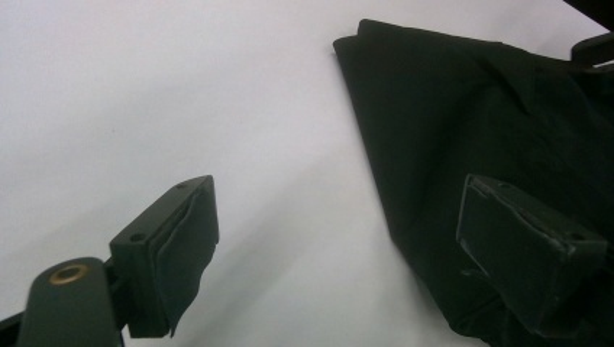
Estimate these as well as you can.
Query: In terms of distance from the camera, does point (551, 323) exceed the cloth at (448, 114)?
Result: No.
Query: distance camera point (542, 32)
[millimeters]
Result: 330 mm.
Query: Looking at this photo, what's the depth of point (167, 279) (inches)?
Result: 2.7 in.
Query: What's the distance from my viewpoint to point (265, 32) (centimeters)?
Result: 21.7 cm.
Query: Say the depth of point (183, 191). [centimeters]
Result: 8.6 cm.
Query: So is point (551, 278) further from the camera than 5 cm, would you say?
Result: Yes.
